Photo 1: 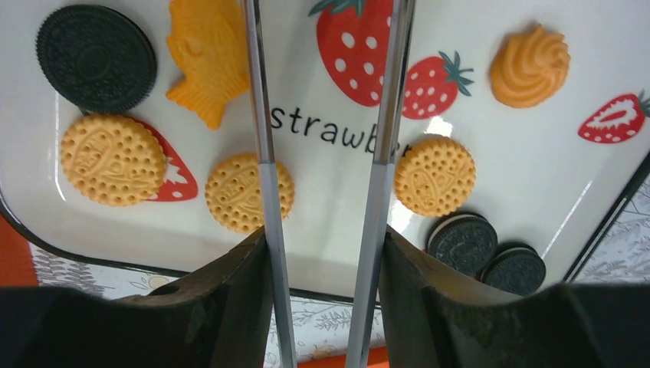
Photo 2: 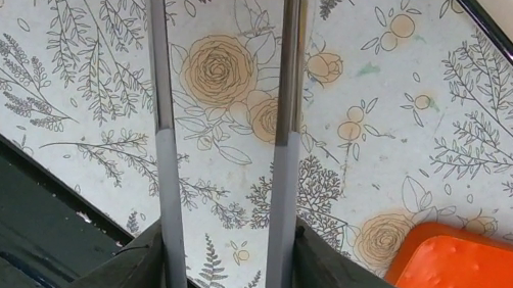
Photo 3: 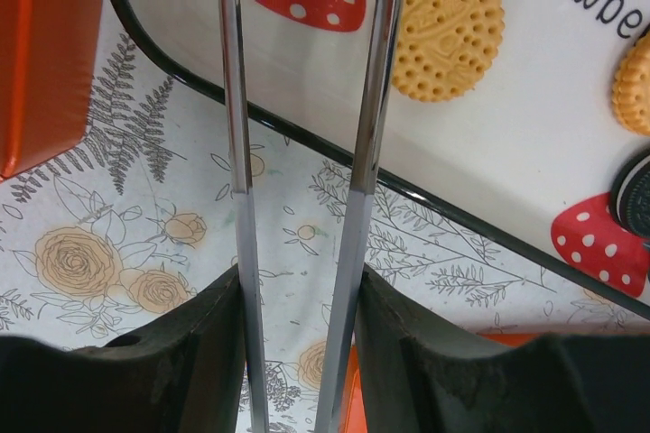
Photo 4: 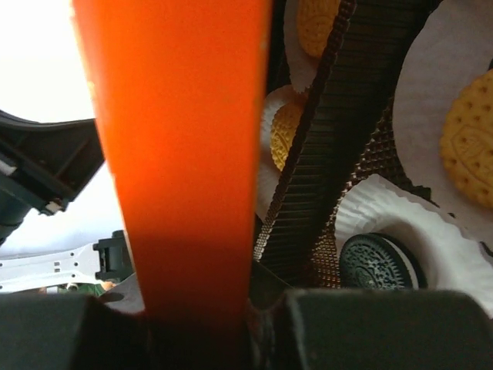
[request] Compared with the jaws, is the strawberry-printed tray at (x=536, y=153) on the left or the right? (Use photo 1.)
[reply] right
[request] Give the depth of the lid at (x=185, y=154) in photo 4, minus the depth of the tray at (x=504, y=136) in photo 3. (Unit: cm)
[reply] -12.7 cm
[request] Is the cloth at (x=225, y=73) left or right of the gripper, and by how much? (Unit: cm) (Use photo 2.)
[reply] 0.4 cm to the left
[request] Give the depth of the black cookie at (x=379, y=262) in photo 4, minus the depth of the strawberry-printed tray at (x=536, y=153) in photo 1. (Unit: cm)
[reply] -3.6 cm
